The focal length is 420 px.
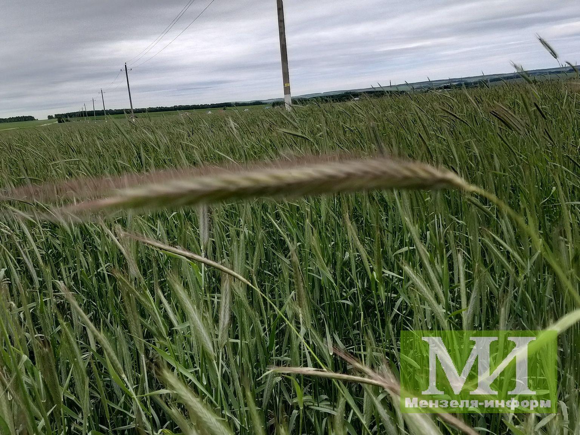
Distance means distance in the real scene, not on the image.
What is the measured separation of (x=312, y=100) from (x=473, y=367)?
4178 millimetres

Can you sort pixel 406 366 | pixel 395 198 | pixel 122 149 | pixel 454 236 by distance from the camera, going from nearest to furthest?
pixel 406 366, pixel 395 198, pixel 454 236, pixel 122 149

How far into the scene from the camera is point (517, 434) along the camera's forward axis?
59 cm

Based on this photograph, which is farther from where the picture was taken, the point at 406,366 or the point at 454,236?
the point at 454,236

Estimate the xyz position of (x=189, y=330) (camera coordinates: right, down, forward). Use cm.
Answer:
(-31, 35, 132)

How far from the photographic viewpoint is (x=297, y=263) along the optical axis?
0.85m

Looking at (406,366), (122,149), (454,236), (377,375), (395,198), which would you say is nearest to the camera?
(377,375)

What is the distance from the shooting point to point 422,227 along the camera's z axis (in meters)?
1.73

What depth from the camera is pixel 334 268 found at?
5.13 feet

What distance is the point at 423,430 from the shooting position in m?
0.48

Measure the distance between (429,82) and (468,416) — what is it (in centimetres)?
313

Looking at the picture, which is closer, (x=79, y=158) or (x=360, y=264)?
(x=360, y=264)

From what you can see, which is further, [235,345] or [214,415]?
[235,345]

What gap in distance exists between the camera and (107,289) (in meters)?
1.59

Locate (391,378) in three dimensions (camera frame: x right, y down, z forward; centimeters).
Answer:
(13, 21, 54)

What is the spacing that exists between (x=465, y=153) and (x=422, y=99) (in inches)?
108

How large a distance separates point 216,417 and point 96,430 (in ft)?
2.27

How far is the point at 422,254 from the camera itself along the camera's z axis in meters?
0.91

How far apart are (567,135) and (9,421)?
2471 mm

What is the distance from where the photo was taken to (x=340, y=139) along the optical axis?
280 cm

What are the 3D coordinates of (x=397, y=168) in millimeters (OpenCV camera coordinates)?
(100, -45, 393)

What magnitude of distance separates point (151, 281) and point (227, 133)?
2554 mm

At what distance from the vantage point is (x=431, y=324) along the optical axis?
115 centimetres
